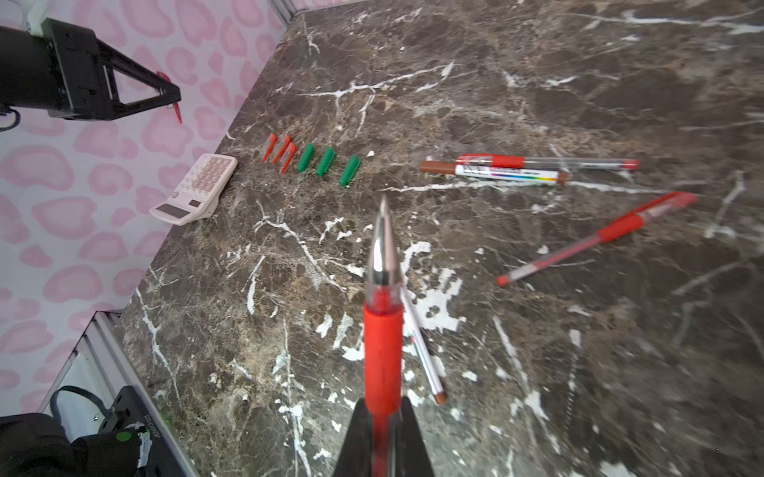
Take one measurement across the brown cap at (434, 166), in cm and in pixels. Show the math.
Real size ≈ 3.9 cm
Edges: (420, 165), (455, 169)
Apparent size = √((455 − 420)² + (169 − 165)²) = 35 px
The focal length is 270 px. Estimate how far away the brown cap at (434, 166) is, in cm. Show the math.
Distance from the camera = focal length × real size / apparent size = 270 × 3.9 / 35 = 30.1 cm
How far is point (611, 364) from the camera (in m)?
0.193
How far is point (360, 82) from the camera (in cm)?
42.0
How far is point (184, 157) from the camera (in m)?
0.572
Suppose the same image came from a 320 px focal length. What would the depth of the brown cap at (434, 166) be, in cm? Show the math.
Distance from the camera = focal length × real size / apparent size = 320 × 3.9 / 35 = 35.7 cm
